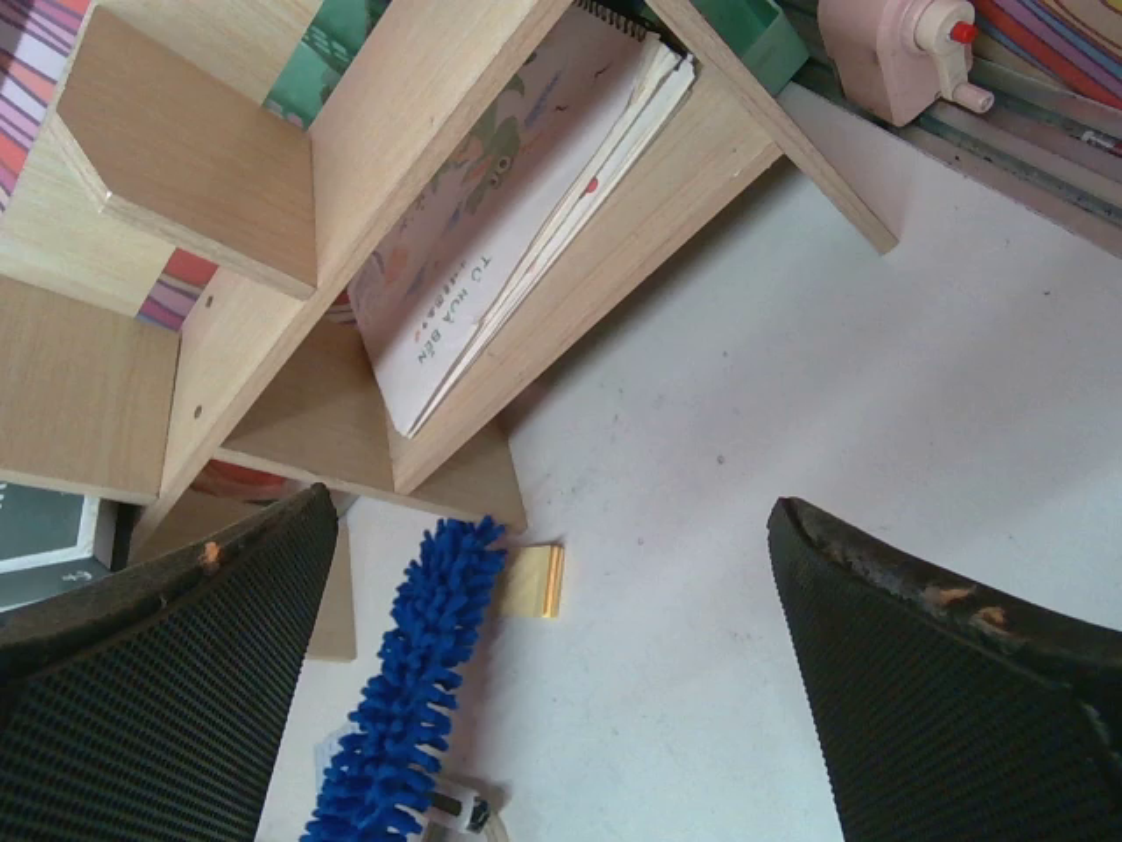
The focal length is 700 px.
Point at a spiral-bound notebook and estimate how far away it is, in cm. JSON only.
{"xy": [528, 179], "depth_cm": 41.2}
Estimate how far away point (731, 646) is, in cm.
39.4
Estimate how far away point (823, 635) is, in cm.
12.2
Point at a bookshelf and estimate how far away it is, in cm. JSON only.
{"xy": [263, 360], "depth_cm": 35.1}
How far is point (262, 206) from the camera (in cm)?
32.8
